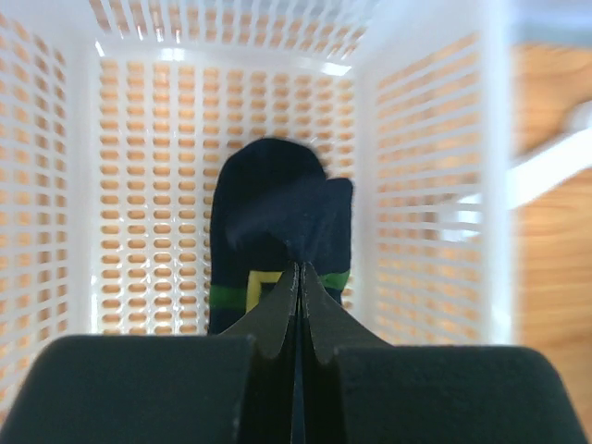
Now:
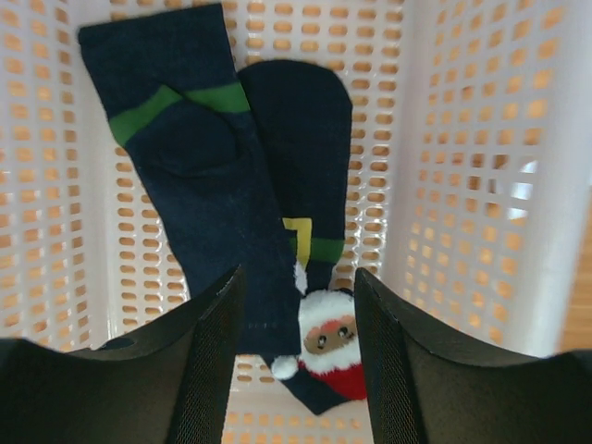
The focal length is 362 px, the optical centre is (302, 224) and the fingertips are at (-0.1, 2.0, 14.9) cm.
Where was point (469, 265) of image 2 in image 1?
[436, 283]
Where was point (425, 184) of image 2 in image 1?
[386, 224]
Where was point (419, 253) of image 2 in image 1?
[388, 283]
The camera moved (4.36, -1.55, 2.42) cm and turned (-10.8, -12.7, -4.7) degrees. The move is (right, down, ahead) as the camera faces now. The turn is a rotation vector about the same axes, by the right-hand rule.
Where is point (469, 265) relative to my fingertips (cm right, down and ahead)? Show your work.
Match in image 1: (436, 283)
Lens distortion: small
Without the rotation = (436, 283) rotated by (10.8, 12.7, 4.7) degrees = (531, 232)
Shift in x = 531 - 469 = 62 px
Pixels from centre = 531 - 302 = 229 px
Depth = (focal length · move right - pixels from centre · move ahead) / shift = (362 · 4.36 - 229 · 2.42) / 62 = (1578.32 - 554.18) / 62 = 1024.14 / 62 = 16.5 cm
Right of the camera = (x - centre x) · depth / focal length = (469 - 302) · 16.5 / 362 = 7.6 cm
Down from the camera = (y - centre y) · depth / focal length = (265 - 224) · 16.5 / 362 = 1.9 cm
From the fingertips = (right, down, depth) - fingertips = (7.6, 1.9, 16.5) - (-0.1, 2.0, 14.9) = (7.7, -0.1, 1.6) cm
If I closed now, would that point be between the fingertips? no
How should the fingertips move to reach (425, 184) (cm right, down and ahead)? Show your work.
Match in image 1: (386, 224)
Lens distortion: small
Without the rotation = (386, 224) rotated by (10.8, 12.7, 4.7) degrees = (482, 163)
Shift in x = 482 - 425 = 57 px
Pixels from centre = 482 - 302 = 180 px
Depth = (focal length · move right - pixels from centre · move ahead) / shift = (362 · 4.36 - 180 · 2.42) / 57 = (1578.32 - 435.6) / 57 = 1142.72 / 57 = 20.0 cm
Right of the camera = (x - centre x) · depth / focal length = (425 - 302) · 20.0 / 362 = 6.8 cm
Down from the camera = (y - centre y) · depth / focal length = (184 - 224) · 20.0 / 362 = -2.2 cm
From the fingertips = (right, down, depth) - fingertips = (6.8, -2.2, 20.0) - (-0.1, 2.0, 14.9) = (6.9, -4.2, 5.1) cm
If I closed now, would that point be between the fingertips? no
